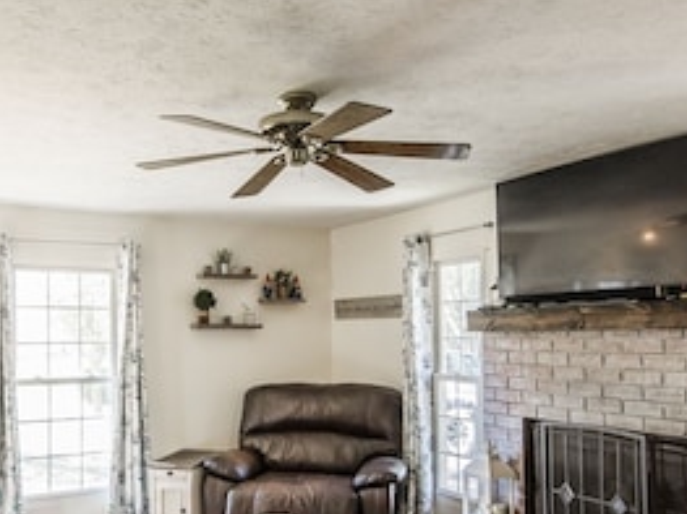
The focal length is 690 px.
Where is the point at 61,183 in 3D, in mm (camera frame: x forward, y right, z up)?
(4008, -1709, 429)

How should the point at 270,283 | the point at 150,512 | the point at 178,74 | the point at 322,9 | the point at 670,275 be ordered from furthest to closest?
the point at 270,283 > the point at 150,512 > the point at 670,275 > the point at 178,74 > the point at 322,9

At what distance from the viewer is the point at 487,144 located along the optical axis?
3575mm

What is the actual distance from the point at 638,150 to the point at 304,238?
300 centimetres

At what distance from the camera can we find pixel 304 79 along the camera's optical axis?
256cm

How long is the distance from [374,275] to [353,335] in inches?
22.7

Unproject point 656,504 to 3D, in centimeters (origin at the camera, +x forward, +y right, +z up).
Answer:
(344, 151, -123)

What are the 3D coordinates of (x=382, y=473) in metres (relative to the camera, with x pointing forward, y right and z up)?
(4.44, 0.23, -1.44)

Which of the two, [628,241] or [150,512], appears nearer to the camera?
[628,241]

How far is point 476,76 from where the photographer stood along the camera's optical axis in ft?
8.75

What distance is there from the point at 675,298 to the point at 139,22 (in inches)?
106

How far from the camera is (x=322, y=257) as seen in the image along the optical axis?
610 centimetres

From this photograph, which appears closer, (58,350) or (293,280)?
(58,350)

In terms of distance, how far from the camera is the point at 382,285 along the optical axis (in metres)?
5.54

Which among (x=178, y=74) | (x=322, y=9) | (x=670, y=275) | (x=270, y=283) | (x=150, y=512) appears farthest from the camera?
(x=270, y=283)

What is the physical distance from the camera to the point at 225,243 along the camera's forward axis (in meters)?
5.60

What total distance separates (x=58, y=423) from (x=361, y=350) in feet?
8.14

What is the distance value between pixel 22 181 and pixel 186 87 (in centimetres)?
186

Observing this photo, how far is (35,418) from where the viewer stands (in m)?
4.66

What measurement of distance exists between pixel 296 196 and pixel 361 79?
209 cm

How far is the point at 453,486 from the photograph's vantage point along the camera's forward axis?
16.1 ft

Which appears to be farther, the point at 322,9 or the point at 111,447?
the point at 111,447

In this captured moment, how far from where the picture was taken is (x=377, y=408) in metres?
5.20
